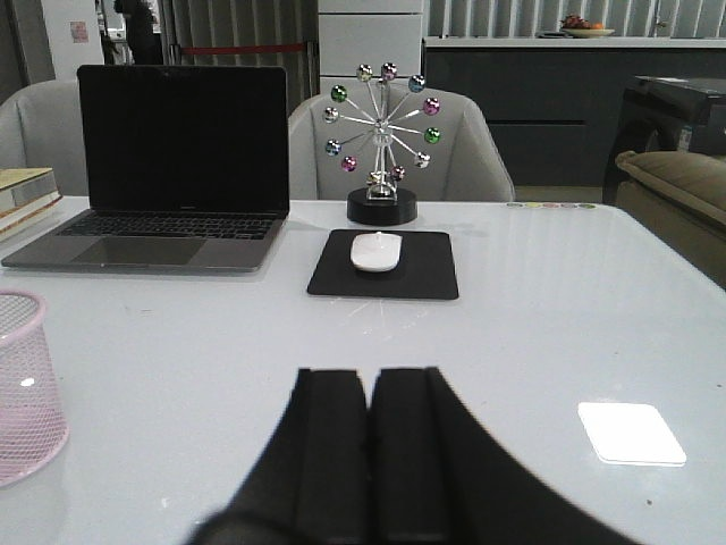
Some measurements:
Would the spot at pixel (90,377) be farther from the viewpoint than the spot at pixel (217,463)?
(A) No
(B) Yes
B
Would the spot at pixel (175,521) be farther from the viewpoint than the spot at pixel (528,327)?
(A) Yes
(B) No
B
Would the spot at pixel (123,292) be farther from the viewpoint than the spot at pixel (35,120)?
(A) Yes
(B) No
B
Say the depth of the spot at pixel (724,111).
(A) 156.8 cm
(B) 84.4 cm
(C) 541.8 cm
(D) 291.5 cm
A
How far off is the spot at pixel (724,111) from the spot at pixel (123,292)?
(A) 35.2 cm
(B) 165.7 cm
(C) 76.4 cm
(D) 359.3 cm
B
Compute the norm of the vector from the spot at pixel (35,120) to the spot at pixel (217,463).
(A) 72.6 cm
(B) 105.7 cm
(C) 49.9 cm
B
